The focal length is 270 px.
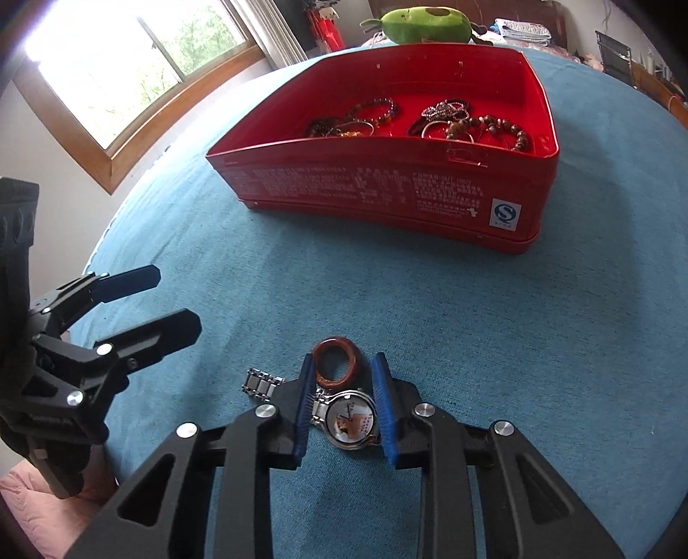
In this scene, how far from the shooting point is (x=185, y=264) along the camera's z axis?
23.2 centimetres

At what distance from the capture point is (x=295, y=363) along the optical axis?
0.147 metres

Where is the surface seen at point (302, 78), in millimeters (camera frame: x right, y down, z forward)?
(-48, -255, 232)

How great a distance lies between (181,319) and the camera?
10.3 centimetres

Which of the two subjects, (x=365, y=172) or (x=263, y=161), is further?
(x=263, y=161)

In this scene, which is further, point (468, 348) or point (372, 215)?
point (372, 215)

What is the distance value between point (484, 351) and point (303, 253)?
5.12 inches

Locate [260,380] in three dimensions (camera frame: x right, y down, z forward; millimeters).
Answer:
(-49, 51, 146)

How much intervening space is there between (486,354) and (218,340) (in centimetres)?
17.1

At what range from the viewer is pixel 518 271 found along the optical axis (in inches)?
4.89

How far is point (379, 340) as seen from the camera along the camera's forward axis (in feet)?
0.449

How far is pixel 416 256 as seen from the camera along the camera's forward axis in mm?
150

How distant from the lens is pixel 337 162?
0.132 metres

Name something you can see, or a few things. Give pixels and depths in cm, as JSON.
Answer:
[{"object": "watch", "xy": [351, 419], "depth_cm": 11.8}]

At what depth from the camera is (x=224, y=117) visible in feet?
1.544

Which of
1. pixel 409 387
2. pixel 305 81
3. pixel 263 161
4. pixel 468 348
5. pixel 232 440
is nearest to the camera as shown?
pixel 232 440

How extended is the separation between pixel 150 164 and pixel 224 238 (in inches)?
55.05

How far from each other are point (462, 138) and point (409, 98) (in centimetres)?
11.6
